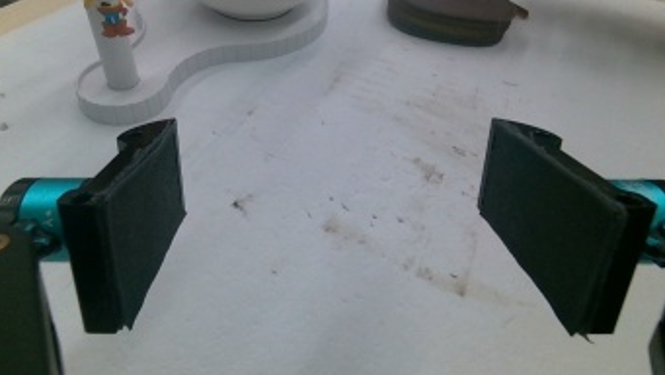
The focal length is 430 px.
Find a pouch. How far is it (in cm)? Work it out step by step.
Pixel: (455, 6)
Endpoints: (389, 0), (511, 20)
Span in pixels = sqrt((511 - 389)^2 + (20 - 0)^2) = 124 px
True span ≈ 10.3 cm
Distance from the camera = focal length * true span / span in pixels = 430 * 10.3 / 124 = 35.7 cm
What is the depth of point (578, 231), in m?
0.07
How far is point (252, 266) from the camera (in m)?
0.20
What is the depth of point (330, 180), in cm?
24.4
